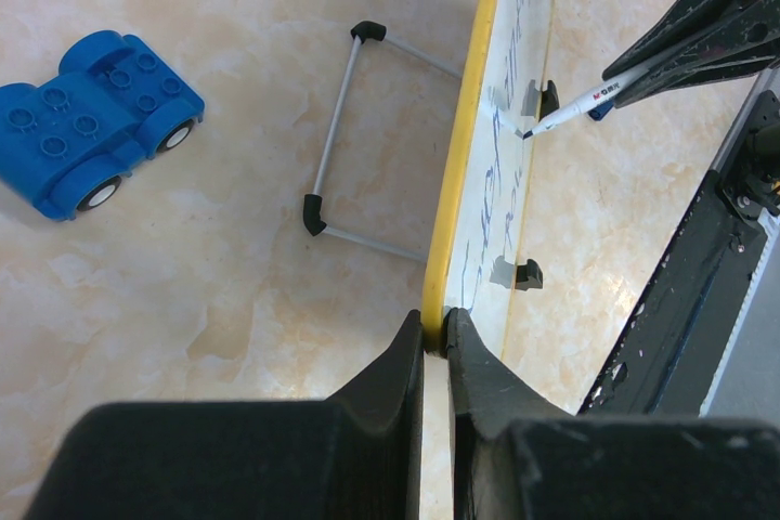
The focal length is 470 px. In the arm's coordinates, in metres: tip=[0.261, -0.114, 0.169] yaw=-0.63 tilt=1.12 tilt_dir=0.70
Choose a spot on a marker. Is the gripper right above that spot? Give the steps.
Marker: pixel (577, 105)
Going straight down, the gripper lands at: (325, 335)
Gap right in the picture ≈ 0.115 m
Gap up in the picture ≈ 0.129 m
Picture right, in the arm's axes = (cos(yaw), sin(yaw)) = (cos(-0.63), sin(-0.63)) = (0.808, -0.589)
Picture up, in the arm's axes = (-sin(yaw), cos(yaw)) = (0.589, 0.808)
Move = gap right × picture right + gap up × picture up = 0.115 × (0.808, -0.589) + 0.129 × (0.589, 0.808) = (0.169, 0.036) m
Target = tip + move = (0.261, -0.114) + (0.169, 0.036) = (0.430, -0.078) m
Length of the move = √(0.169² + 0.036²) = 0.173 m
Lined up (within 0.02 m)? 0.173 ≥ 0.02, so no
